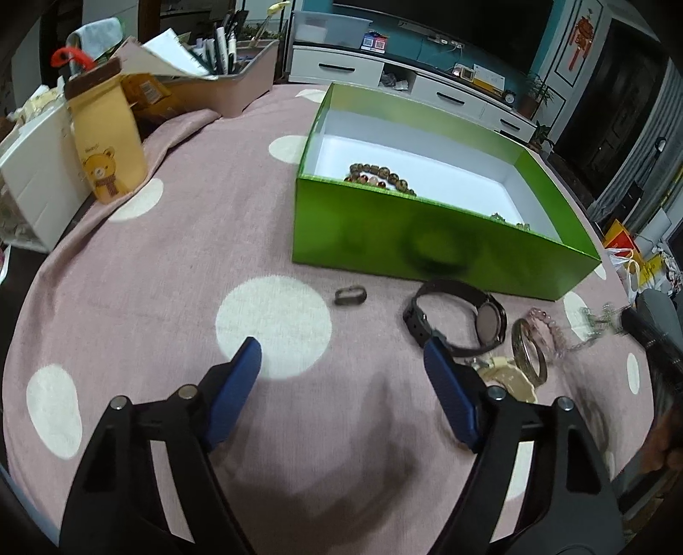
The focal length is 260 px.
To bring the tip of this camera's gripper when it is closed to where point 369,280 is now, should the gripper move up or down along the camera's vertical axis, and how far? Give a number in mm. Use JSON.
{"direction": "up", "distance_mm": 28}

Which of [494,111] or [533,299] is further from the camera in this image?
[494,111]

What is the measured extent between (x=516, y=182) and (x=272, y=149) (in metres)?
0.320

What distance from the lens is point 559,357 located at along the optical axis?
16.9 centimetres

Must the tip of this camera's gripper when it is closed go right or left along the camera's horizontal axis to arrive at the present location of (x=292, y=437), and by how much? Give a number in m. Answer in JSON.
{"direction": "left", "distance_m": 0.026}

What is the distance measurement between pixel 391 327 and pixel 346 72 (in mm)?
1780

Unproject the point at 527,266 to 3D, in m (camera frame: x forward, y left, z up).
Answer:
(0.166, -0.144, 0.003)

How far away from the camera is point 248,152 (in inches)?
9.90

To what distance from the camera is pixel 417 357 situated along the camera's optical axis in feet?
0.515

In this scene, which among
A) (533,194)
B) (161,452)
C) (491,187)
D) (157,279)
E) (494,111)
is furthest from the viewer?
(494,111)

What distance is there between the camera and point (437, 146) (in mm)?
293

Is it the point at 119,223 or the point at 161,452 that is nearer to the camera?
the point at 161,452

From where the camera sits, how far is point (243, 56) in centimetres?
30.0

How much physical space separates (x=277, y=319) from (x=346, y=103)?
248 millimetres

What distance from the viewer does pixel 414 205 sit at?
13.2 cm

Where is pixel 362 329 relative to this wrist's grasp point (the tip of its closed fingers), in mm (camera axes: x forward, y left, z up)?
(31, -13, -2)

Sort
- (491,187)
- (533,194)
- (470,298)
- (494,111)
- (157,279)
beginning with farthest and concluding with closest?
(494,111)
(491,187)
(533,194)
(470,298)
(157,279)

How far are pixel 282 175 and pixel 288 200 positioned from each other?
3.8 centimetres

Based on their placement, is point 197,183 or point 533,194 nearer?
point 197,183

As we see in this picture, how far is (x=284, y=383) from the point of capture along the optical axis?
13.4 centimetres

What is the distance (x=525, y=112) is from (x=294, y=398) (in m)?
2.625

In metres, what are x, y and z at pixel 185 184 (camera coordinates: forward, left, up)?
(0.209, 0.148, 0.082)

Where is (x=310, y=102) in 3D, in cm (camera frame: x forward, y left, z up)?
(36.3, 5.0, 27.4)

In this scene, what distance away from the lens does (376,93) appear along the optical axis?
0.244 meters

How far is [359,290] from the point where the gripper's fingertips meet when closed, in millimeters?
47

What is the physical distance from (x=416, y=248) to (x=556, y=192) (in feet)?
0.729

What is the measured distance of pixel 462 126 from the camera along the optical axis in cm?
26.4
